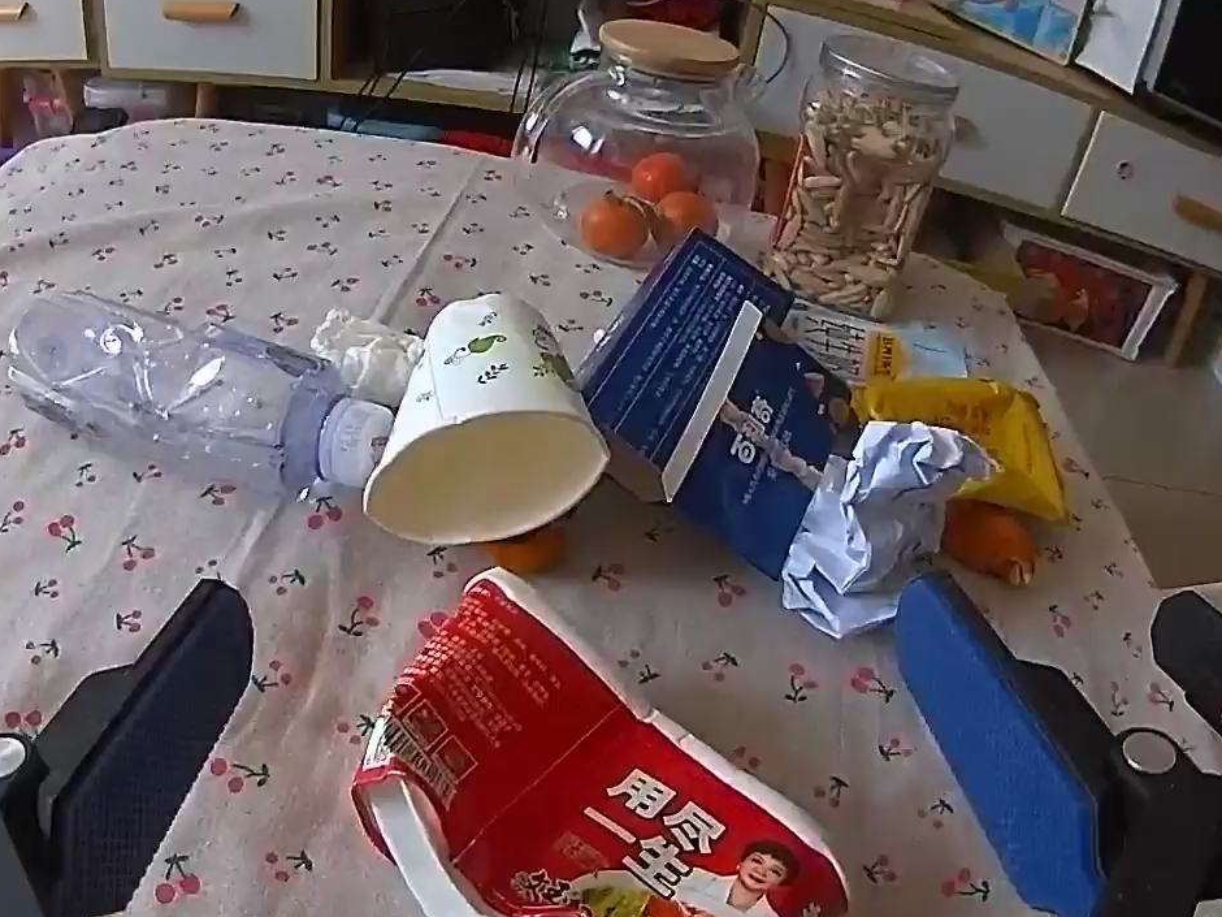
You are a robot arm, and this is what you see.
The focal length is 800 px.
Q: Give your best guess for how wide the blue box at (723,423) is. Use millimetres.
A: Probably around 99 mm.
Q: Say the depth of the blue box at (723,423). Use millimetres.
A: That's 283 mm.
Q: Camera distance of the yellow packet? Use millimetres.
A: 340 mm or so.
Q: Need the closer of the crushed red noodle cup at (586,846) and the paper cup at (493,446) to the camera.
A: Should be the crushed red noodle cup.
